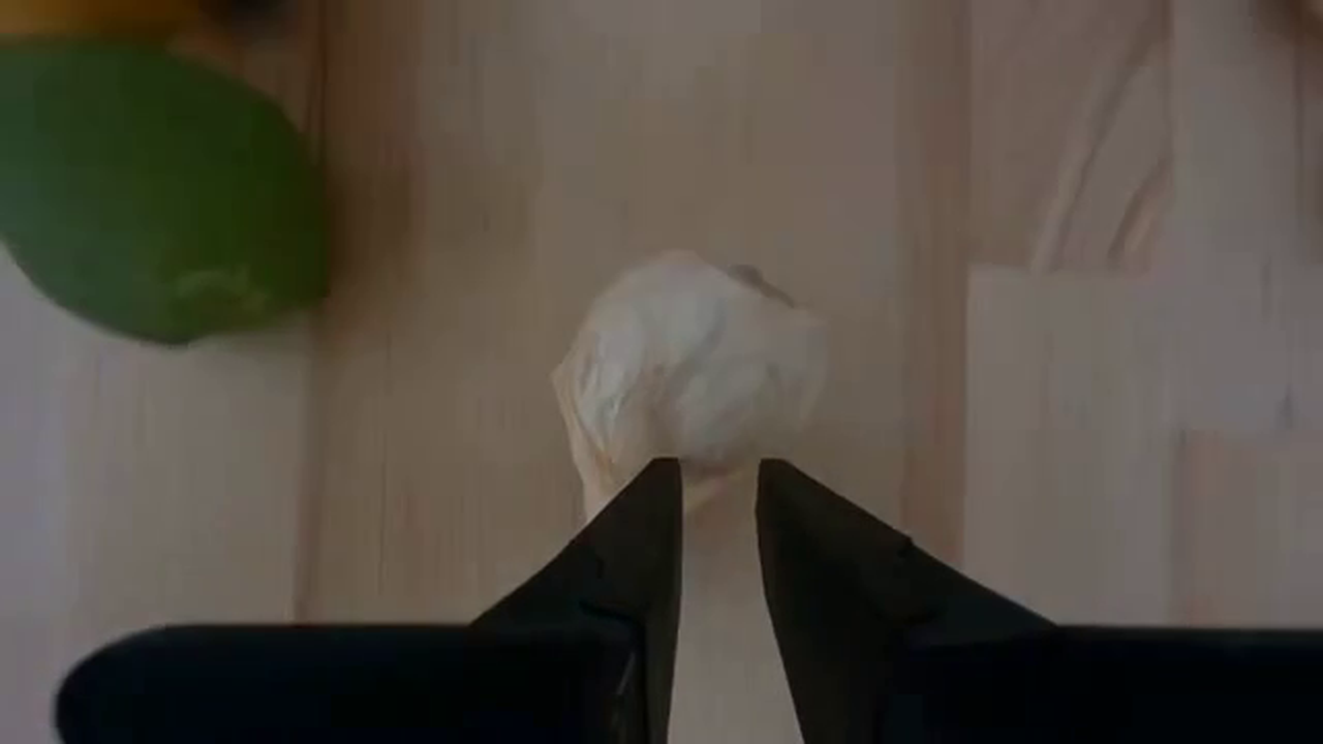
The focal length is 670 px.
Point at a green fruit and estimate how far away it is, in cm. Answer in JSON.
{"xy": [156, 191], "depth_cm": 10.4}
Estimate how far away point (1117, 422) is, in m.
0.15
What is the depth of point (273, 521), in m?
0.14
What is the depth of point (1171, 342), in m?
0.15
